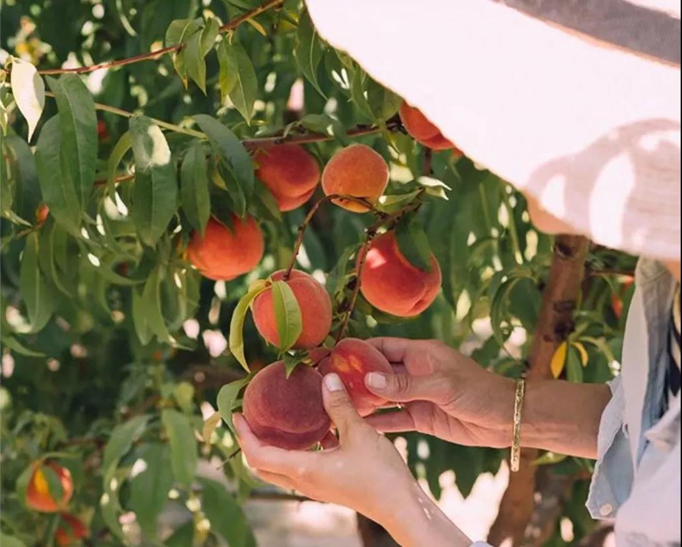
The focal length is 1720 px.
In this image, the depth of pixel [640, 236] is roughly 3.3 feet.
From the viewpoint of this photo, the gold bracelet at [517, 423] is 4.5 feet away.
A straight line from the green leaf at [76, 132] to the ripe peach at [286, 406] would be 0.9 feet long.
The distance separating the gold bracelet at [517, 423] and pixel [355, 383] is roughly 0.5 feet.
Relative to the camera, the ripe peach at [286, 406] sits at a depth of 4.1 feet.
